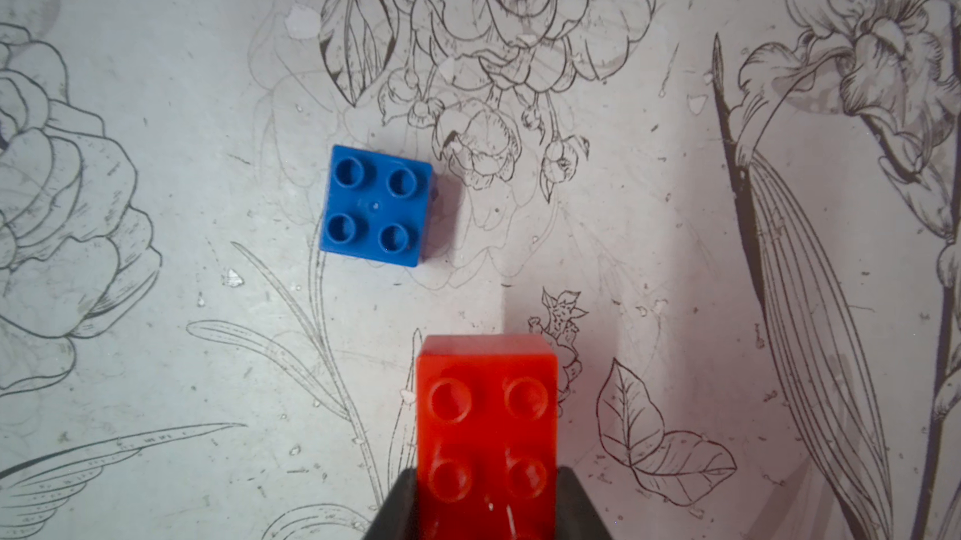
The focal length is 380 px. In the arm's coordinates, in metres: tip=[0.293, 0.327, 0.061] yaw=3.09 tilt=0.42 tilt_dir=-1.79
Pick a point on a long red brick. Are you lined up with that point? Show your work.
Long red brick: pixel (486, 447)
Spot straight below the gripper: (489, 491)
Offset right in the picture: about -0.002 m
Offset up in the picture: about 0.017 m
Picture right, in the arm's axes = (cos(yaw), sin(yaw)) = (cos(3.09), sin(3.09)) = (-0.999, 0.052)
Picture up, in the arm's axes = (-sin(yaw), cos(yaw)) = (-0.052, -0.999)
Move = offset right * picture right + offset up * picture up = -0.002 * (-0.999, 0.052) + 0.017 * (-0.052, -0.999) = (0.001, -0.017) m
Goal = tip + move = (0.293, 0.327) + (0.001, -0.017) = (0.294, 0.310) m
Distance to move = sqrt(0.001^2 + (-0.017)^2) = 0.017 m
Lined up (within 0.02 m)? 0.017 < 0.02, so yes
